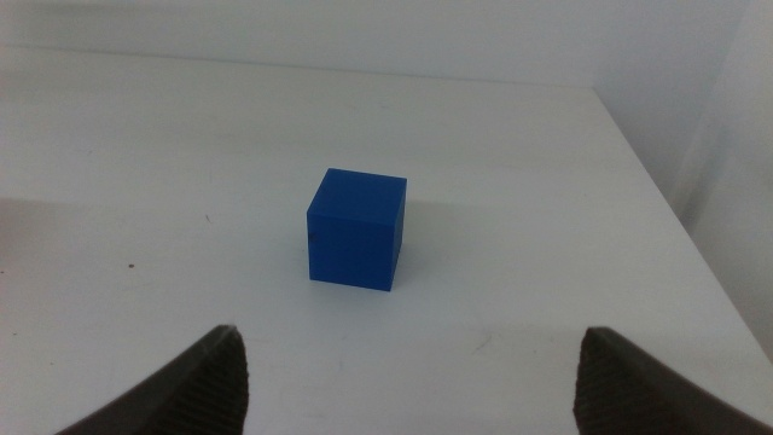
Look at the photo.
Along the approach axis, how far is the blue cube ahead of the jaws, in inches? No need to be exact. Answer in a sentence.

The blue cube is 7 inches ahead.

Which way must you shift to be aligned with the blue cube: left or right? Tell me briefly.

Left, I think.

